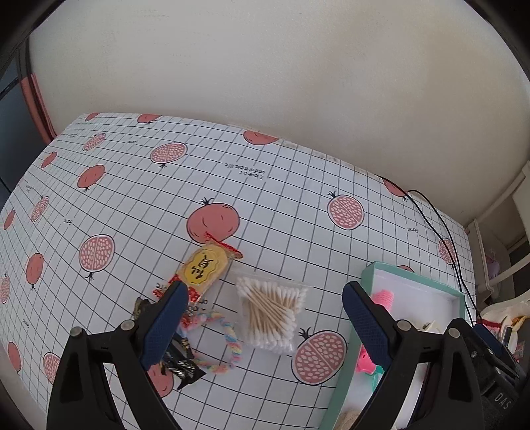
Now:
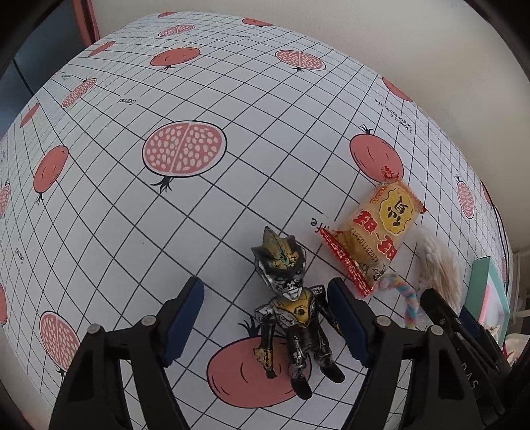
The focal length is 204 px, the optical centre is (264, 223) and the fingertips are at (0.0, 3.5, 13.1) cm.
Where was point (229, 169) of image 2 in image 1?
[116, 263]
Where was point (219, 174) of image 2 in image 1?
[112, 267]
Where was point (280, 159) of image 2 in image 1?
[139, 251]
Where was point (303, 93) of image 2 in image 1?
[160, 190]
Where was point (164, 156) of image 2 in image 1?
[88, 260]
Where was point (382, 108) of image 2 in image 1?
[231, 169]
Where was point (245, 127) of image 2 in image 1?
[123, 233]
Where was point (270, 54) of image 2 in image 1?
[146, 158]
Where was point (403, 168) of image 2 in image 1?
[239, 221]
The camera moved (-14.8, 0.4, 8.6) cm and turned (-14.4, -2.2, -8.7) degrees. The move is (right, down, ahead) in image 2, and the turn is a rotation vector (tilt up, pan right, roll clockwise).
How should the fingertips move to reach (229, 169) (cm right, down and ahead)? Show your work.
Same point in image 1: (116, 263)
Lens distortion: too large to triangulate
Depth: about 13.8 cm
Right of the camera: about -2.4 cm
Down from the camera: about -3.8 cm
Offset = (right, down, depth) - fingertips = (-2.4, -3.8, 13.8) - (0.0, 3.5, 13.1) = (-2.4, -7.3, 0.7) cm
Between the fingers? no
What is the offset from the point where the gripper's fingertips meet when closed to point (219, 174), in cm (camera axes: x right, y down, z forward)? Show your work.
Same point in image 1: (112, 267)
Lens distortion: too large to triangulate
Depth: about 13.6 cm
Right of the camera: about -3.1 cm
Down from the camera: about -3.4 cm
Offset = (right, down, depth) - fingertips = (-3.1, -3.4, 13.6) - (0.0, 3.5, 13.1) = (-3.1, -6.9, 0.5) cm
Between the fingers? no
